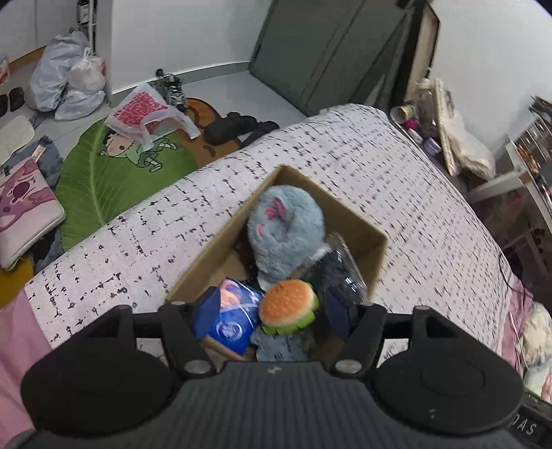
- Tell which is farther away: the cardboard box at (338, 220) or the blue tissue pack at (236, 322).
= cardboard box
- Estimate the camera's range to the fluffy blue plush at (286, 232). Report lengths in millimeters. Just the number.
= 264
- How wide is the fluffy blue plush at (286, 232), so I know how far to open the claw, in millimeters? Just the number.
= 80
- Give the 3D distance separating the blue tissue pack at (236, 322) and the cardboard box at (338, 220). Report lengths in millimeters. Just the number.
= 165
